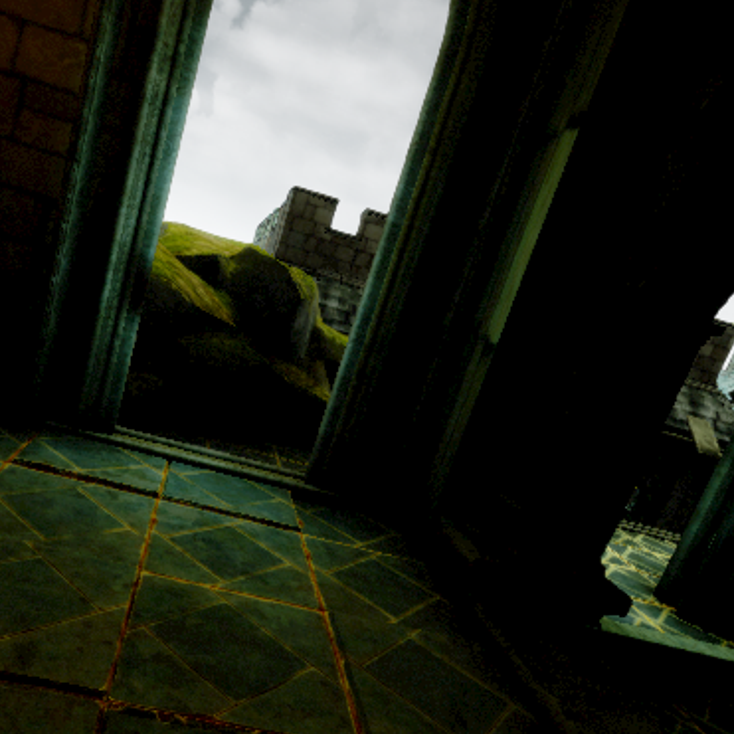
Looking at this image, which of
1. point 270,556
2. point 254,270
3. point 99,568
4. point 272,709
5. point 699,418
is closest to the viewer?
point 272,709

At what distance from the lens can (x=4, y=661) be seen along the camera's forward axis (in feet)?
7.17

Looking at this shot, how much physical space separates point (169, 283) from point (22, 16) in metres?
3.90

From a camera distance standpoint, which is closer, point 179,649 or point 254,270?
point 179,649

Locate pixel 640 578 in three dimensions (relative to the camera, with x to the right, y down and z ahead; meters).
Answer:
(3.30, 2.69, 8.28)

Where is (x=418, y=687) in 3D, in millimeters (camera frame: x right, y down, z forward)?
(244, 1614, 3083)

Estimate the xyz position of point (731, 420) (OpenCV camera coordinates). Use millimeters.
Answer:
(10990, 1877, 21827)

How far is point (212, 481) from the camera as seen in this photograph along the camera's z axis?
16.4 feet

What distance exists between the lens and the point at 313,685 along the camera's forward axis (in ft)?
9.32

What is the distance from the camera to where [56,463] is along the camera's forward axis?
167 inches

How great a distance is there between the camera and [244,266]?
436 inches

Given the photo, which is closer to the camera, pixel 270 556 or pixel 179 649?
pixel 179 649

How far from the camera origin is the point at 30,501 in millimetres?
3627

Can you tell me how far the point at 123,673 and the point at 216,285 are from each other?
28.3 feet

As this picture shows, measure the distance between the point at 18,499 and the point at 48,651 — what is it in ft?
5.16

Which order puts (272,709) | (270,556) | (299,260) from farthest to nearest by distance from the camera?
1. (299,260)
2. (270,556)
3. (272,709)

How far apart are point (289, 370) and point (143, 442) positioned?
573 centimetres

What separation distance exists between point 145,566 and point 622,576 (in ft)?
21.6

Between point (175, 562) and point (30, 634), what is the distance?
1.16m

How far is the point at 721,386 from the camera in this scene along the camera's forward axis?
4193 cm

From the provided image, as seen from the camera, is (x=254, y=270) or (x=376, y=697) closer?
(x=376, y=697)

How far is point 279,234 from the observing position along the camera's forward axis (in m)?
18.7

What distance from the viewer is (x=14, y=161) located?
450cm
